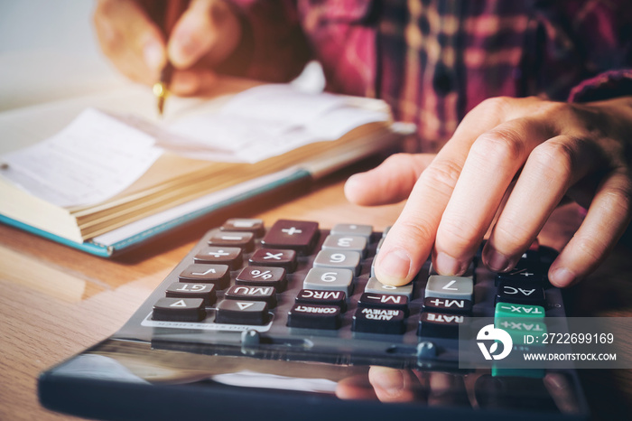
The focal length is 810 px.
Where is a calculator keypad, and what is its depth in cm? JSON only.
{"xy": [331, 287], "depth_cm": 23.2}
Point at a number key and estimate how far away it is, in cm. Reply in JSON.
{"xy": [329, 279], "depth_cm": 23.6}
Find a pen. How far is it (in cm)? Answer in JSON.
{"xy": [162, 87], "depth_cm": 41.1}
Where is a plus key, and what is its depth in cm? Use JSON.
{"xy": [292, 236], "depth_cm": 26.9}
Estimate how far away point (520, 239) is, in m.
0.241
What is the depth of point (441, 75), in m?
0.465
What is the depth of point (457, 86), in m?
0.462
